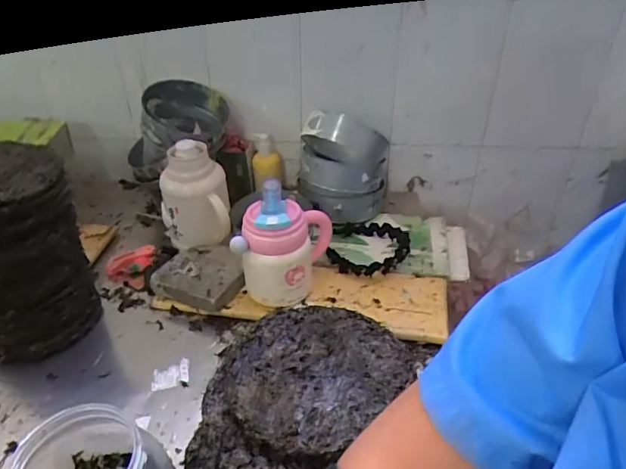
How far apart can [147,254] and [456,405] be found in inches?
30.21

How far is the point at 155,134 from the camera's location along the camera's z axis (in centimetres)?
92.3

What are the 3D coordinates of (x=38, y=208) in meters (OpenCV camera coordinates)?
(-0.382, -0.036, 0.666)

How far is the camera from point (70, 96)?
3.336ft

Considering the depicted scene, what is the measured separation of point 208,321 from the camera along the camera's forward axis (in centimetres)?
82.4

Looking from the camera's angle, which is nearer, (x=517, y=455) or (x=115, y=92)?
(x=517, y=455)

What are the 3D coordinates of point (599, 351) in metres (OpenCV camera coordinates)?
(0.133, 0.054, 0.239)

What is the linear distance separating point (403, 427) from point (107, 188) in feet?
3.42

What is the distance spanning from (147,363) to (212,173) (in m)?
0.36

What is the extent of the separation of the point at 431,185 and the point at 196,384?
0.70 meters

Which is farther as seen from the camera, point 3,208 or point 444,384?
point 3,208

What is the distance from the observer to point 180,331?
0.81 meters

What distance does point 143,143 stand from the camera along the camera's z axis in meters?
0.95

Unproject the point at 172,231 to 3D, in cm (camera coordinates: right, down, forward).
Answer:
(-27.2, -0.5, 93.8)

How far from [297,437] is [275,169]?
2.321 ft

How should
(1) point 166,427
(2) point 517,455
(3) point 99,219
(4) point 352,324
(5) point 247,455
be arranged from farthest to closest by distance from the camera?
1. (3) point 99,219
2. (1) point 166,427
3. (4) point 352,324
4. (5) point 247,455
5. (2) point 517,455

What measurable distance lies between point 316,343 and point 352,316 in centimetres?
6.0

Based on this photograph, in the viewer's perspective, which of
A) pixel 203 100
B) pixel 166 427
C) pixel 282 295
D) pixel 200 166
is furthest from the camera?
pixel 203 100

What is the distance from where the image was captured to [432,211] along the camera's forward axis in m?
1.17

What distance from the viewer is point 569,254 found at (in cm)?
28.4

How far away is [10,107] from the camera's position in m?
1.08

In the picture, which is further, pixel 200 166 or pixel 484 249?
pixel 484 249

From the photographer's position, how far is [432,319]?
0.80 metres
